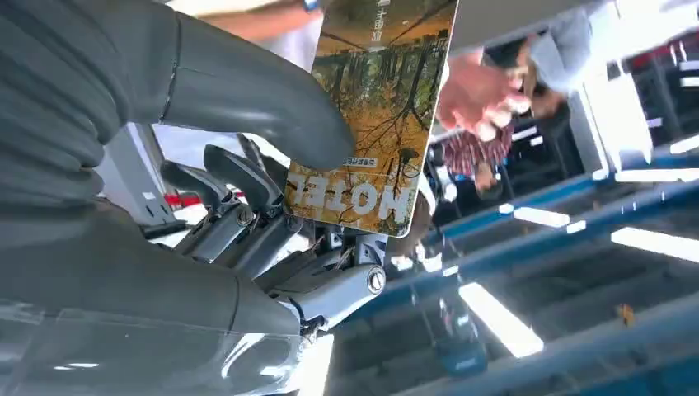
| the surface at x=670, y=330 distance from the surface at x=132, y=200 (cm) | 292.3 |
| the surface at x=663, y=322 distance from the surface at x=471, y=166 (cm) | 159.3 |
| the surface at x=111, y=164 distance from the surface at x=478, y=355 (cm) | 211.9 |
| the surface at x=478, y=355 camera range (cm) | 212.6 |
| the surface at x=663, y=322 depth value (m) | 2.103 |
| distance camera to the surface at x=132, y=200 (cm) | 125.1 |
